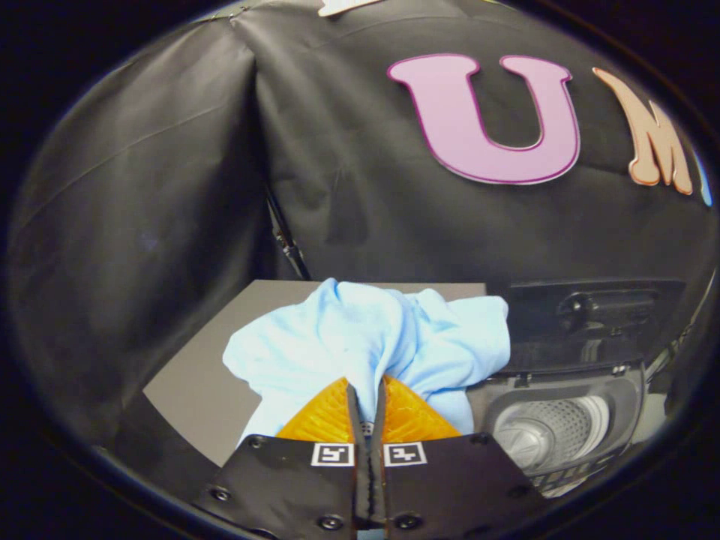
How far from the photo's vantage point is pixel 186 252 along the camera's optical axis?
0.344 metres

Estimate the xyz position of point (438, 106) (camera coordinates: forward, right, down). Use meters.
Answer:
(0.314, 0.127, -0.325)

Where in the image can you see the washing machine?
(562, 427)

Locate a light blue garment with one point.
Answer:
(367, 330)

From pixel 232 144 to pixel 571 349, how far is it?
28.32 inches

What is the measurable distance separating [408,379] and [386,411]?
4.5cm

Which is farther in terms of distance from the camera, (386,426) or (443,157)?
(443,157)

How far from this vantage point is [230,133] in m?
0.354

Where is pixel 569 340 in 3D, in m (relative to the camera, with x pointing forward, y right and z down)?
(0.252, 0.312, 0.118)

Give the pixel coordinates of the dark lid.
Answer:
[592,311]

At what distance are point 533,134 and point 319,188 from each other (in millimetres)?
445

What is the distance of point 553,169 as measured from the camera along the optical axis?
0.289 metres

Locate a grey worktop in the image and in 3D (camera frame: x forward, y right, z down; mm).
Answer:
(201,383), at (221, -196, 154)

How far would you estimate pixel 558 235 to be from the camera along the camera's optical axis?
1.163 feet

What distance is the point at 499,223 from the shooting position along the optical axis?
0.403 m

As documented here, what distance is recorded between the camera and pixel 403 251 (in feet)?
1.756

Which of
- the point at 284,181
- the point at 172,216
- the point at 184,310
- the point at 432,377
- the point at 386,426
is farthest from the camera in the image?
the point at 284,181

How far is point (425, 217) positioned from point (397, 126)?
0.215 m

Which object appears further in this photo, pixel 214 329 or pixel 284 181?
pixel 284 181

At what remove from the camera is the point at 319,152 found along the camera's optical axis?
0.459 metres

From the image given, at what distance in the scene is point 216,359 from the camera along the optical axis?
258 millimetres
